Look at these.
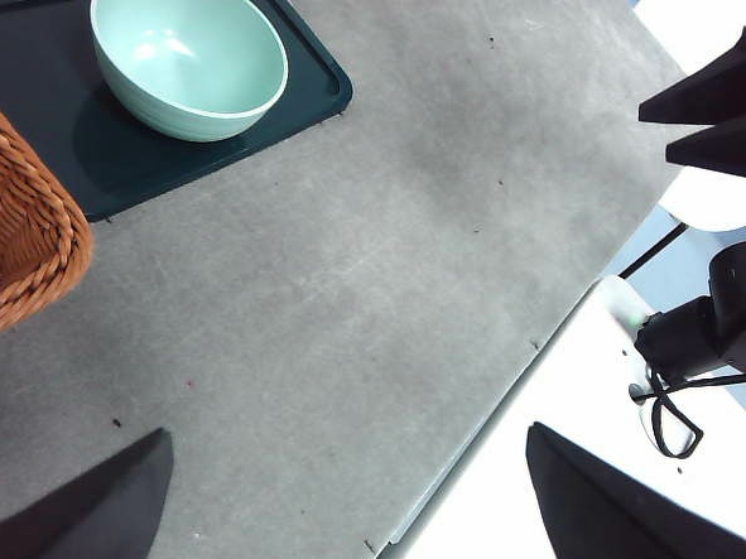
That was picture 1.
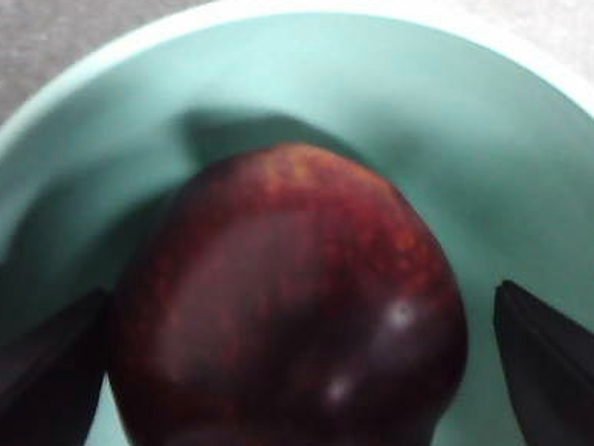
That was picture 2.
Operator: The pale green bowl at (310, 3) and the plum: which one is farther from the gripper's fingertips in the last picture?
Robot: The pale green bowl
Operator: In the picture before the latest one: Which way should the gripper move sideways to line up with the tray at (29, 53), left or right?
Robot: Left
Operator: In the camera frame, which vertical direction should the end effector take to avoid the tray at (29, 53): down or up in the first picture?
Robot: Down
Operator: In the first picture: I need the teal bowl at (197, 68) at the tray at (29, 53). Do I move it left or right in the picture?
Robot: Left
